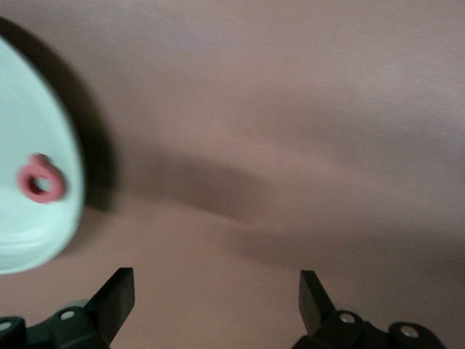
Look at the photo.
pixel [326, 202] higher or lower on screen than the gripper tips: higher
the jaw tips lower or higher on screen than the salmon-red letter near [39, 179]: lower
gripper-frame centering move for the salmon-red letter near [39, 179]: left 14 centimeters; up 6 centimeters
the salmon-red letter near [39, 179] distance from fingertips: 16 centimeters
